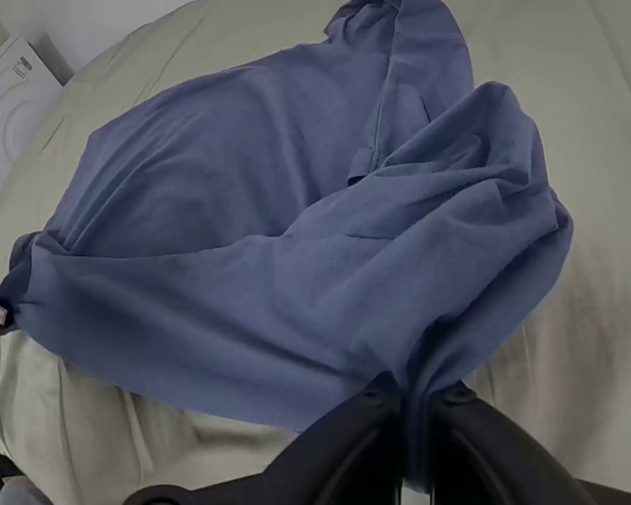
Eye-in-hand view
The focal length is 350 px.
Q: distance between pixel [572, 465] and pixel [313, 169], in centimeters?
24.3
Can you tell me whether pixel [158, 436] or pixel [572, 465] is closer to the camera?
pixel [572, 465]
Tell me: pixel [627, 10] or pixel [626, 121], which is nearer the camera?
pixel [626, 121]
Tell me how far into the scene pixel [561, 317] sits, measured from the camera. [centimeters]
14.7
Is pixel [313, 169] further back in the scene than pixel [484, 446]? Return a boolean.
true
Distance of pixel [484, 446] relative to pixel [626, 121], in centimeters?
25.1
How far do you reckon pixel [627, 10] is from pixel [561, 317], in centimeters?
36.0
